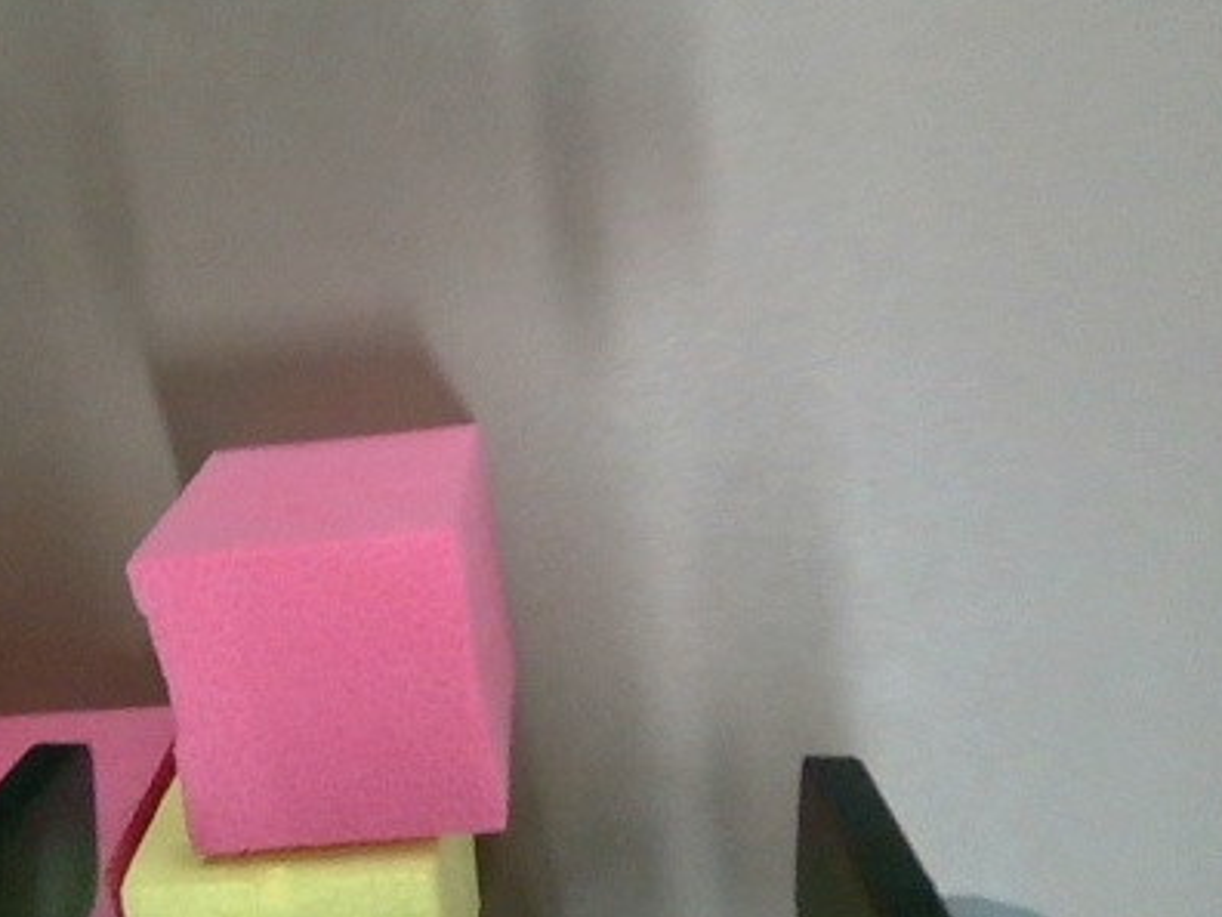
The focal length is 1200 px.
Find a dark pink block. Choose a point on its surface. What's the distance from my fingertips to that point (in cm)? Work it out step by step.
Where the fingertips would meet: at (449, 817), depth ≈ 16.4 cm
Dark pink block: at (319, 582), depth ≈ 20.3 cm
Ahead = object depth − fingertip depth = 20.3 − 16.4 = 3.9 cm
Right of the fingertips ≈ -2.5 cm
Down from the fingertips ≈ -2.5 cm
Distance = √(ahead² + right² + down²) = √(3.9² + (-2.5)² + (-2.5)²) = 5.3 cm
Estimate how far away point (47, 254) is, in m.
0.250
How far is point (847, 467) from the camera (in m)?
0.258
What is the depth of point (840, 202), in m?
0.243
